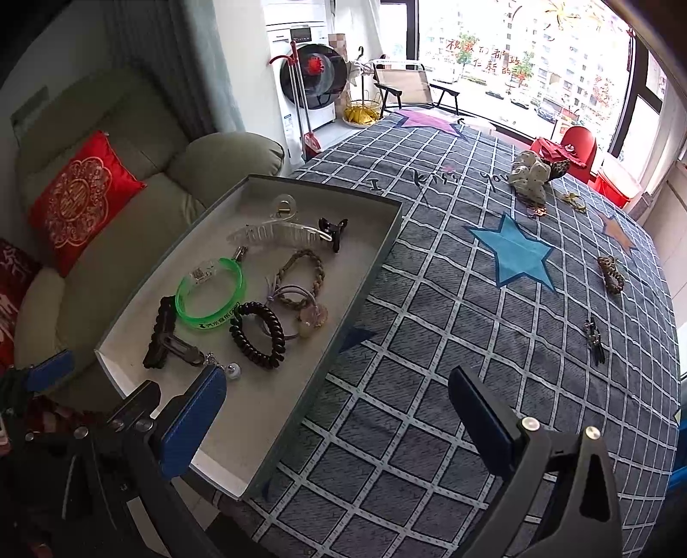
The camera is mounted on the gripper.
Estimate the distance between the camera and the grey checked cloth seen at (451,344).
About 203 millimeters.
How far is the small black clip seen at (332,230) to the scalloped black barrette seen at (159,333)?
About 200 millimeters.
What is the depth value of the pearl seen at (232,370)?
About 193 millimeters.
